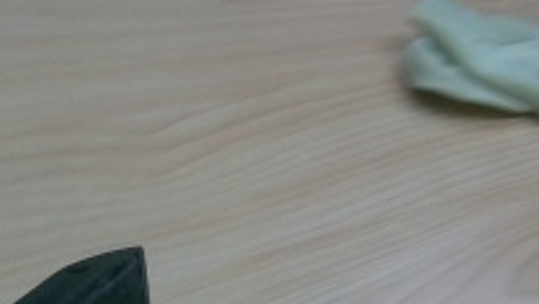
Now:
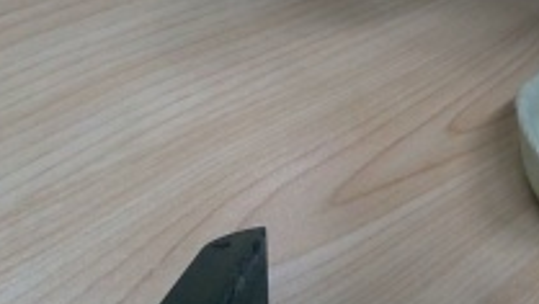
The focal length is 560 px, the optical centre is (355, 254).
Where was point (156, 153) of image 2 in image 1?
[461, 201]
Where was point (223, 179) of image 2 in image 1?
[511, 226]
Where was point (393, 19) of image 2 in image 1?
out of view
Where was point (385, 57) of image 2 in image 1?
out of view
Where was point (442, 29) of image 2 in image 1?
out of view
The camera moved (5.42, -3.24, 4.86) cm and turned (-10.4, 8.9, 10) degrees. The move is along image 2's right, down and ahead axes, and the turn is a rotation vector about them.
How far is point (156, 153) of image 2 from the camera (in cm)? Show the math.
Same point in image 1: (461, 201)
Lens distortion: small
Corrected for the turn = (461, 201) rotated by (10.4, -8.9, -10) degrees = (355, 87)
Disparity in x = 355 - 156 = 199 px
Pixels from centre = 355 - 355 = 0 px
Depth = (focal length * move right - pixels from centre * move ahead) / disparity = (560 * 5.42 - 0 * 4.86) / 199 = (3035.2 - 0) / 199 = 3035.2 / 199 = 15.3 cm
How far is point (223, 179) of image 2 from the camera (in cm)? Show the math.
Same point in image 1: (511, 226)
Lens distortion: small
Corrected for the turn = (511, 226) rotated by (10.4, -8.9, -10) degrees = (408, 105)
Disparity in x = 408 - 223 = 185 px
Pixels from centre = 408 - 355 = 53 px
Depth = (focal length * move right - pixels from centre * move ahead) / disparity = (560 * 5.42 - 53 * 4.86) / 185 = (3035.2 - 257.58) / 185 = 2777.62 / 185 = 15.0 cm
